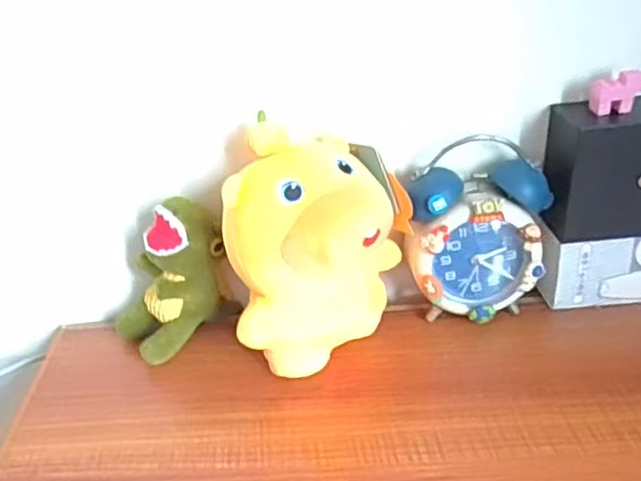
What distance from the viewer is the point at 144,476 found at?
42.3 cm

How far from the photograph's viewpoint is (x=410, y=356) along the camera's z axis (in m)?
0.501

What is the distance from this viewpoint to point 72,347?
1.780 feet

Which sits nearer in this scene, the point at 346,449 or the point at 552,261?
the point at 346,449

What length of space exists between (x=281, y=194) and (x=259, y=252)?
0.041 meters

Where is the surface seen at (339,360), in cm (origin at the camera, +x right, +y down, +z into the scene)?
(1.5, 9.4, 50.4)

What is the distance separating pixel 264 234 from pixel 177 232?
0.088 m

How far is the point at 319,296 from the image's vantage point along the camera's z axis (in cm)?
43.3

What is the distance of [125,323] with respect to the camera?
21.29 inches

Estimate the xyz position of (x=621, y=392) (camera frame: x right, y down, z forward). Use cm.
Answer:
(21.0, 10.7, 46.5)

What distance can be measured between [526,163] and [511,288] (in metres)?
0.098

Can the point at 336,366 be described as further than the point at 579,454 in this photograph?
Yes

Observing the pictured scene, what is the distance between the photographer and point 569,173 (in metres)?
0.485

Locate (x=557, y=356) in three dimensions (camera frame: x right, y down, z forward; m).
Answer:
(0.180, 0.088, 0.503)

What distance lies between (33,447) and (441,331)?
0.323m

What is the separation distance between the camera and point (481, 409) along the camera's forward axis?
45.7 centimetres

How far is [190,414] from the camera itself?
18.52 inches

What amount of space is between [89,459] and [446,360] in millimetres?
270

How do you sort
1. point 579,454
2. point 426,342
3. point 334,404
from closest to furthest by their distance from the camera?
point 579,454 < point 334,404 < point 426,342

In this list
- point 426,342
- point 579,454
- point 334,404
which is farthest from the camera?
point 426,342

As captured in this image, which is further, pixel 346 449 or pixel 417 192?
pixel 417 192

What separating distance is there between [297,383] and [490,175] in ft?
0.715

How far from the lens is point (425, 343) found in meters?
0.514
